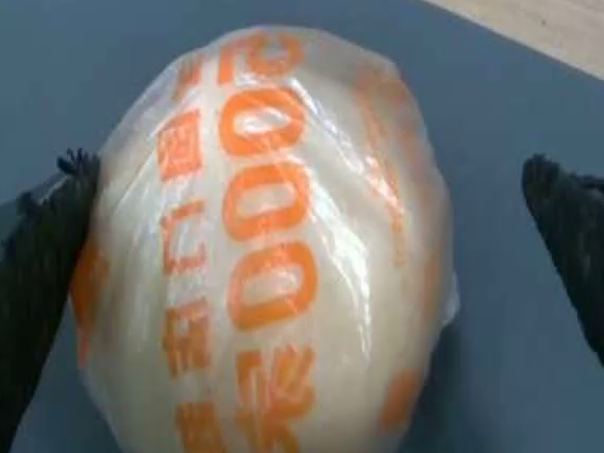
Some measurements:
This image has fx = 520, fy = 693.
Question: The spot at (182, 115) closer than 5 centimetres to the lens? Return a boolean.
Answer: False

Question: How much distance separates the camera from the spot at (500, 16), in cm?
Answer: Around 20.7 centimetres

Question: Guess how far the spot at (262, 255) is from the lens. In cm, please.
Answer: Around 9.4 centimetres

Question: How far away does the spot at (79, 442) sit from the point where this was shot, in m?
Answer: Around 0.122 metres

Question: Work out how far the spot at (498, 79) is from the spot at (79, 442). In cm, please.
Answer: Around 16.2 centimetres

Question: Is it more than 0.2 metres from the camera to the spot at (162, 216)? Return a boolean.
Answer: False

